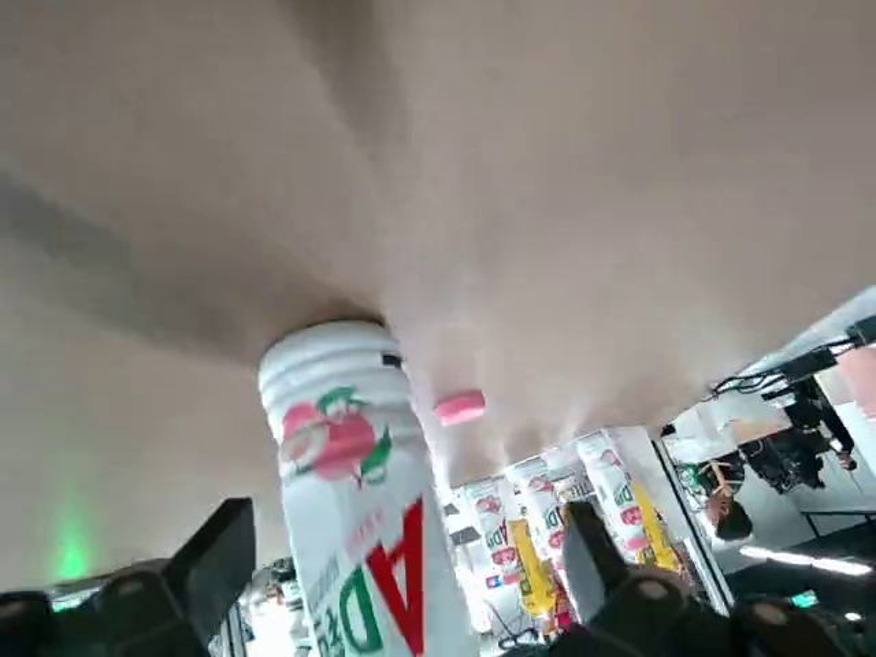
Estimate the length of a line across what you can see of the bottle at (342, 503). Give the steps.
Real span: about 5.8 cm
Edge pixels: (285, 518), (432, 480)
Span in the image = sqrt((432 - 285)^2 + (518 - 480)^2) = 152 px
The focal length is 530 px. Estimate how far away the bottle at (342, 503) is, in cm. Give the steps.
Distance = focal length * real span / span in the image = 530 * 5.8 / 152 = 20.2 cm
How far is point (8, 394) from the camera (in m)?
0.20
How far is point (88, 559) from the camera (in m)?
0.54
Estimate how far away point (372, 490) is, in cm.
19.8
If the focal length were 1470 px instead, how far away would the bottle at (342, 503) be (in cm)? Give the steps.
Distance = focal length * real span / span in the image = 1470 * 5.8 / 152 = 56.1 cm
